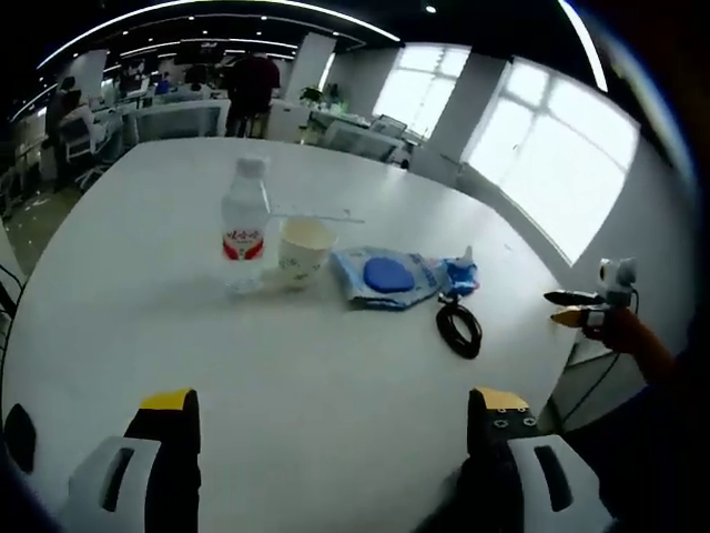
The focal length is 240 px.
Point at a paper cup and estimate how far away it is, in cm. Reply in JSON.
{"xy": [306, 239], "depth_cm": 30.3}
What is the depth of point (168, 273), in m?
0.276
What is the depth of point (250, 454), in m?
0.174
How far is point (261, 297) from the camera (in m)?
0.304
